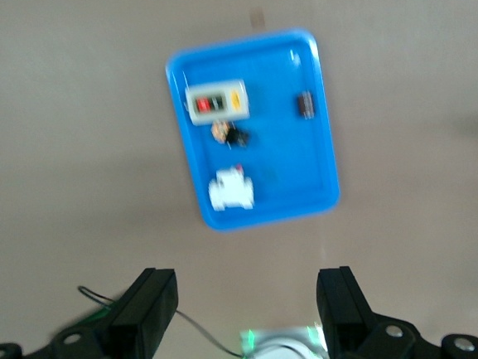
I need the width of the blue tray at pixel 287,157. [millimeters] approx. 261 mm
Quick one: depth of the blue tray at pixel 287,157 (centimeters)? approx. 61.9 cm
